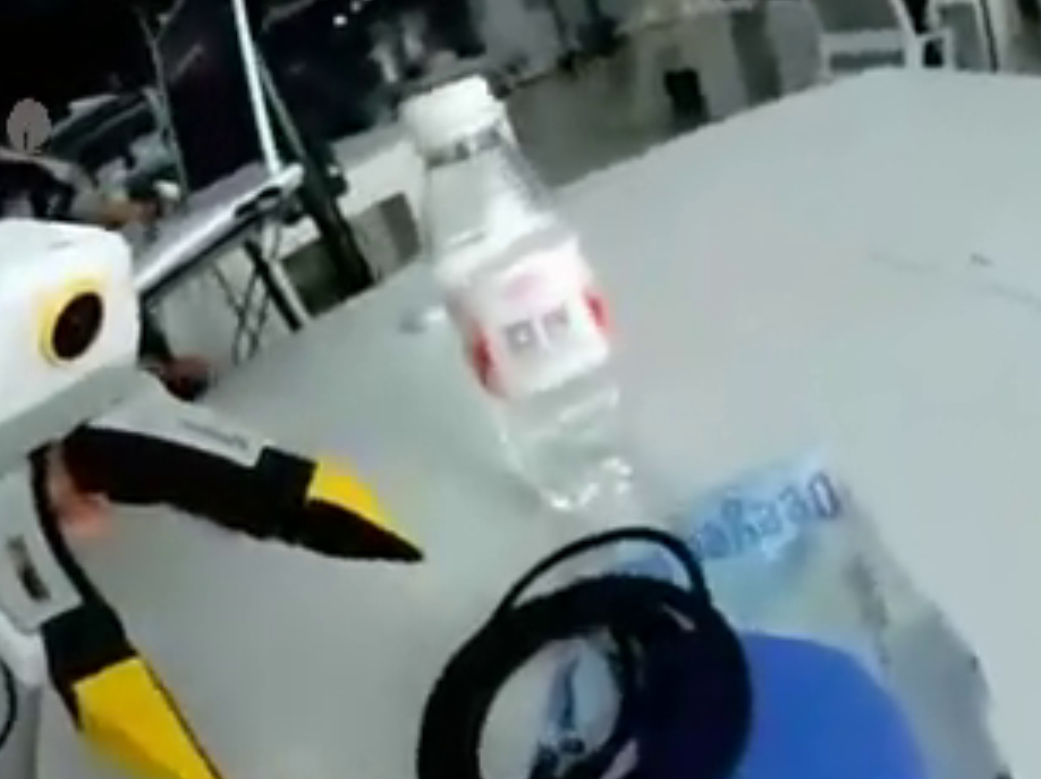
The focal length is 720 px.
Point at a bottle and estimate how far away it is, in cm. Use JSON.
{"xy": [515, 280], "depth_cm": 23.8}
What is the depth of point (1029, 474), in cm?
23.6
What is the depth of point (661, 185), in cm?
65.3
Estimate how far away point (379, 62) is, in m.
3.958
